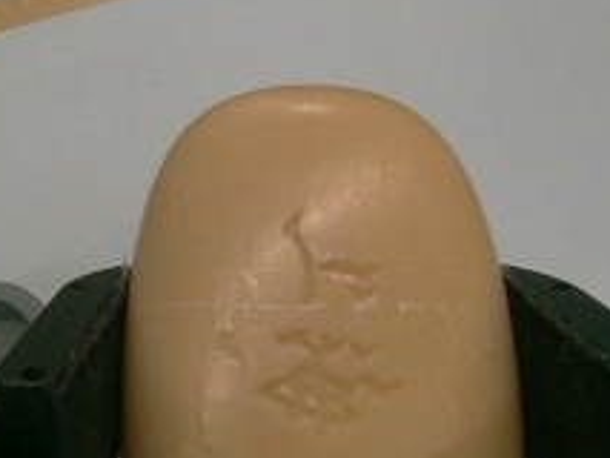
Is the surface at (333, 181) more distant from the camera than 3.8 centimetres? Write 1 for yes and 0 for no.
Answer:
1
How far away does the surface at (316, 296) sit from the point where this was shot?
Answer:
7.3 centimetres
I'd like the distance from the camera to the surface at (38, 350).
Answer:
6.7 centimetres
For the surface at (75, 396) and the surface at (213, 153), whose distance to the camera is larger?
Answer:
the surface at (213, 153)
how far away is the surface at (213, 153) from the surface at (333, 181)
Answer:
1.7 centimetres
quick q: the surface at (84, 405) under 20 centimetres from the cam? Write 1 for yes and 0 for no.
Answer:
1
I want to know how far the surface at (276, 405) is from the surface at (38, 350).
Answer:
2.8 centimetres
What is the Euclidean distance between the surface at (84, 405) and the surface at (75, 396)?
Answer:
0.3 centimetres
